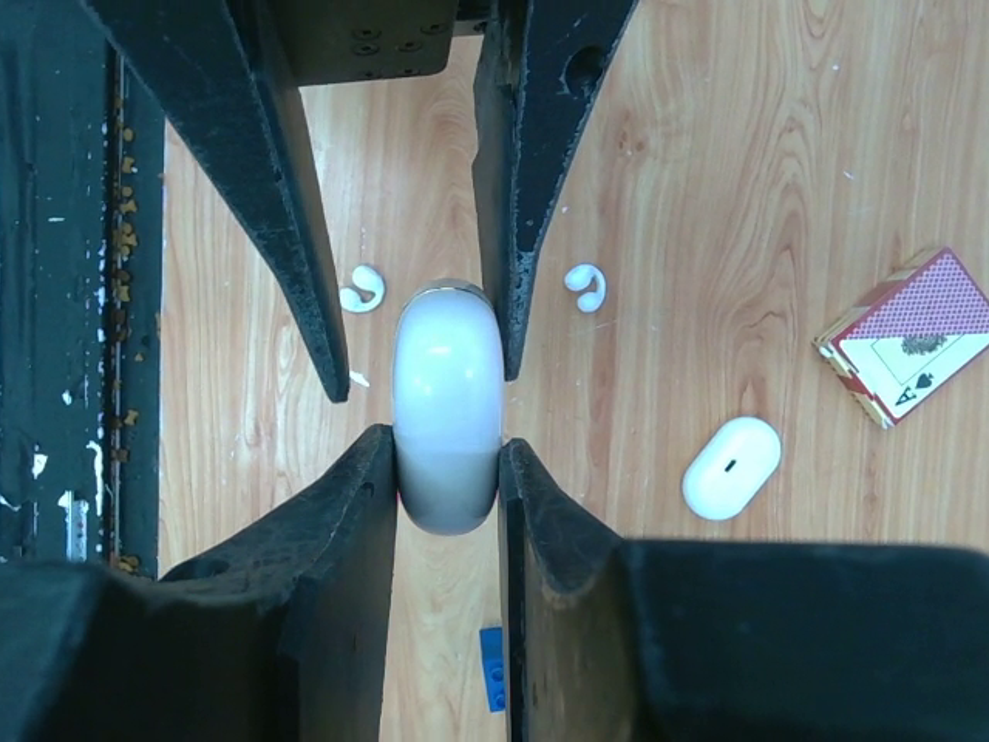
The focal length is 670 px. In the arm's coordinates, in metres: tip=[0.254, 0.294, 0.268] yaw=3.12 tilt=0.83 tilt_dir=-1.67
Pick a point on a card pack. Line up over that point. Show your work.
Card pack: at (914, 333)
Going straight down, the gripper lands at: (449, 447)
Gap right in the picture ≈ 0.281 m
Gap up in the picture ≈ 0.024 m
Picture right, in the arm's axes = (cos(yaw), sin(yaw)) = (cos(3.12), sin(3.12)) = (-1.000, 0.022)
Picture up, in the arm's axes = (-sin(yaw), cos(yaw)) = (-0.022, -1.000)
Move = gap right × picture right + gap up × picture up = 0.281 × (-1.000, 0.022) + 0.024 × (-0.022, -1.000) = (-0.282, -0.018) m
Target = tip + move = (0.254, 0.294) + (-0.282, -0.018) = (-0.028, 0.276) m
Length of the move = √((-0.282)² + (-0.018)²) = 0.283 m
Already lined up (within 0.02 m)? 0.283 ≥ 0.02, so no
